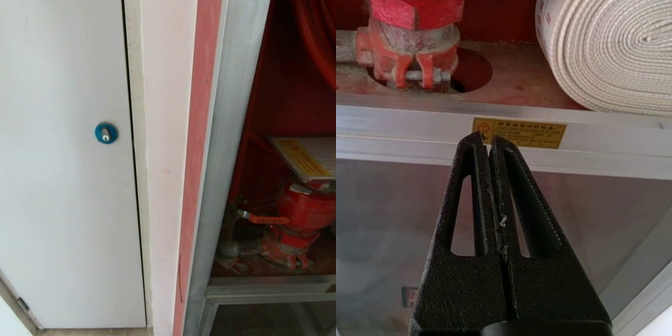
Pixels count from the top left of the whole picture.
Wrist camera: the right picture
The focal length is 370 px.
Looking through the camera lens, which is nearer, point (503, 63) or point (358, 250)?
point (503, 63)

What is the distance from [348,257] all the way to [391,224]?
12.6 centimetres

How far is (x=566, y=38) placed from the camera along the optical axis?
0.35 metres

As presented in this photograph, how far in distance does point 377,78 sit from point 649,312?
2.137 ft

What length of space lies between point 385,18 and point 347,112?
0.10 m

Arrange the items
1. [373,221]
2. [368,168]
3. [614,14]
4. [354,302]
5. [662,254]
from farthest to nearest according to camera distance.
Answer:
[354,302] > [662,254] > [373,221] > [368,168] > [614,14]

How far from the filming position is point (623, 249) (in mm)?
573

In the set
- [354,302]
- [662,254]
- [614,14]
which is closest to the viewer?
[614,14]

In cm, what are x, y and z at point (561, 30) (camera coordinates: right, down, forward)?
(5.2, -12.4, 34.3)

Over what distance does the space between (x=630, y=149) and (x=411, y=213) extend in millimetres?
271

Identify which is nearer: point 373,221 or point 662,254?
point 373,221

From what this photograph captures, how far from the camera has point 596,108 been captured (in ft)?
1.31

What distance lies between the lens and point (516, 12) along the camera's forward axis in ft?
1.49

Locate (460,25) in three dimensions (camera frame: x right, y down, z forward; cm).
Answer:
(-5.4, -17.9, 46.1)

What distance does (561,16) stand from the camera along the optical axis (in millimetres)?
335

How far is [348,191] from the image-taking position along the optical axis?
1.433 feet

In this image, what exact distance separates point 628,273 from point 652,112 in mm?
319

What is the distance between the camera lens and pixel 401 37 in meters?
0.35

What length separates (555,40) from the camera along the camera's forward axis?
13.73 inches

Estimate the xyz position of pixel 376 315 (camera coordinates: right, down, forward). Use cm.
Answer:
(-25.6, 29.7, 73.4)

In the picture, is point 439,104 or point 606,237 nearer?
point 439,104

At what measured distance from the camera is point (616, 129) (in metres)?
0.39

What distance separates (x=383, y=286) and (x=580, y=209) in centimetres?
37.6
